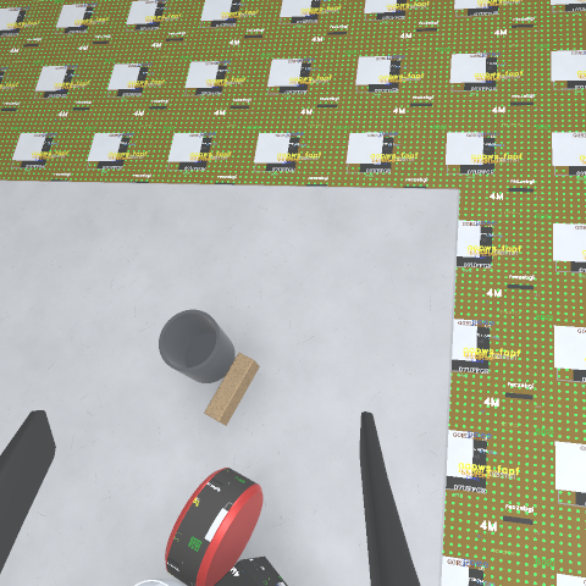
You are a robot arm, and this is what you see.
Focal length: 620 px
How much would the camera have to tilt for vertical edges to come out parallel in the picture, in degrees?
66
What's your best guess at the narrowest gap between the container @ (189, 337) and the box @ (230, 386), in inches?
0.3
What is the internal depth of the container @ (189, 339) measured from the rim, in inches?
2.0
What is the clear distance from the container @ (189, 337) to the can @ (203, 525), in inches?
3.2
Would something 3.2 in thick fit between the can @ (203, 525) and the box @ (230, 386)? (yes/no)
No
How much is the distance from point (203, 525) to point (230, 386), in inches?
4.9
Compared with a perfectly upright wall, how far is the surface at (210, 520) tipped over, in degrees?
79
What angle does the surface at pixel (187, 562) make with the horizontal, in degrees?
34
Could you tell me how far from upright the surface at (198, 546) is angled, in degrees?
77
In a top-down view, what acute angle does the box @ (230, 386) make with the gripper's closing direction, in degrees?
61
